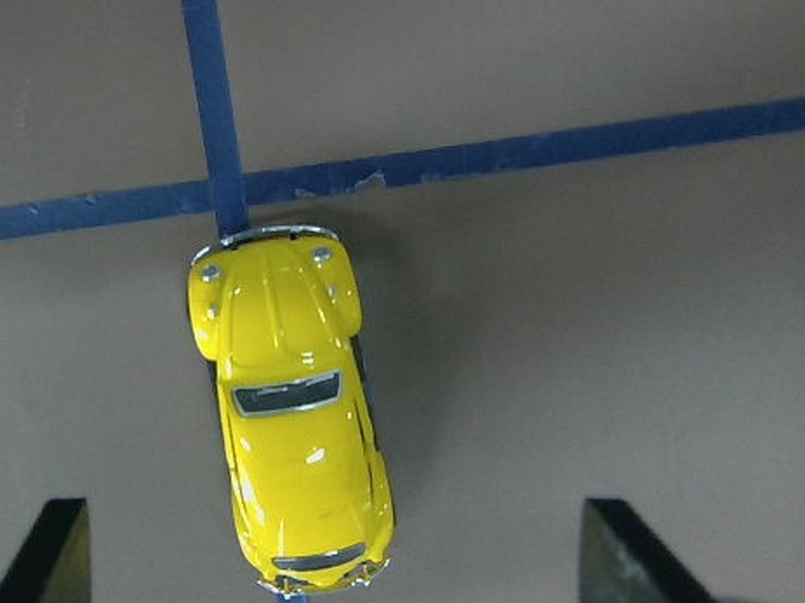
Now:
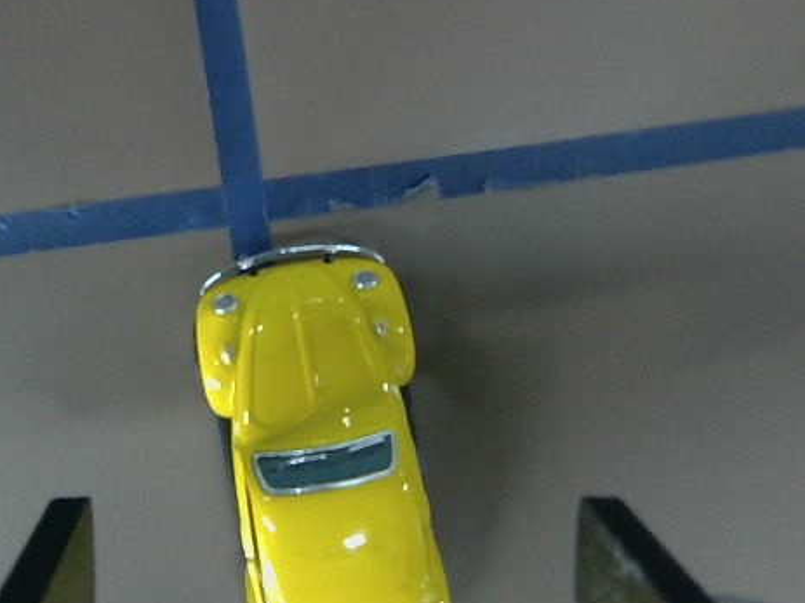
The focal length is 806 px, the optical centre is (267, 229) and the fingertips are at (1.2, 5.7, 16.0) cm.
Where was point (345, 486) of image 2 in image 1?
[303, 410]
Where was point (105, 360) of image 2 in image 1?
[116, 316]
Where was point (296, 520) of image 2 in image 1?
[265, 437]
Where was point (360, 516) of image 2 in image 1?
[314, 434]
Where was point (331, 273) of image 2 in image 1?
[294, 249]
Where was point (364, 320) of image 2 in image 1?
[319, 286]
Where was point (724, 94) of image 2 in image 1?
[618, 100]
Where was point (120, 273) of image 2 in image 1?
[128, 248]
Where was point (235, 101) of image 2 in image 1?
[220, 112]
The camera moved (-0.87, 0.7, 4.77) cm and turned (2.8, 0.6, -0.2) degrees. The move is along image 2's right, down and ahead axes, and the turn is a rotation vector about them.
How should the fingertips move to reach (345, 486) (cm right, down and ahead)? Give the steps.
In image 1: (303, 410)
Lens distortion: small
With the camera's turn undone = (303, 410) rotated by (-2.8, -0.6, 0.2) degrees = (294, 452)
Shift in x = 294 - 345 = -51 px
Pixels from centre = 294 - 267 = 27 px
Depth = (focal length · move right - pixels from centre · move ahead) / shift = (806 · (-0.87) - 27 · 4.77) / (-51) = (-701.22 - 128.79) / (-51) = -830.01 / (-51) = 16.3 cm
Right of the camera = (x - centre x) · depth / focal length = (345 - 267) · 16.3 / 806 = 1.6 cm
Down from the camera = (y - centre y) · depth / focal length = (486 - 229) · 16.3 / 806 = 5.2 cm
Offset = (right, down, depth) - fingertips = (1.6, 5.2, 16.3) - (1.2, 5.7, 16.0) = (0.4, -0.5, 0.3) cm
Between the fingers? yes
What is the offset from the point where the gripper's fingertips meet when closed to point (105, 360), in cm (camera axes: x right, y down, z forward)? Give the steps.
In image 1: (116, 316)
Lens distortion: small
With the camera's turn undone = (116, 316) rotated by (-2.8, -0.6, 0.2) degrees = (106, 356)
Shift in y = 356 - 360 = -4 px, too small to triangulate
Estimated depth ≈ 19.6 cm
Right of the camera = (x - centre x) · depth / focal length = (105 - 267) · 19.6 / 806 = -3.9 cm
Down from the camera = (y - centre y) · depth / focal length = (360 - 229) · 19.6 / 806 = 3.2 cm
Offset = (right, down, depth) - fingertips = (-3.9, 3.2, 19.6) - (1.2, 5.7, 16.0) = (-5.1, -2.5, 3.6) cm
Between the fingers? no
